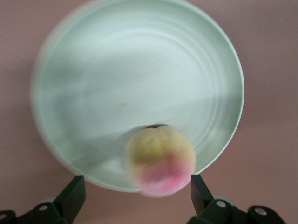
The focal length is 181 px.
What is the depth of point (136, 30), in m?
0.181
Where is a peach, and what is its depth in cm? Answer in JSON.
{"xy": [160, 161], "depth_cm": 18.4}
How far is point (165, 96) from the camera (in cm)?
21.3
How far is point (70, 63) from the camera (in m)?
0.185
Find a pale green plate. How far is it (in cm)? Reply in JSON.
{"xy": [116, 70], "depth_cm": 19.6}
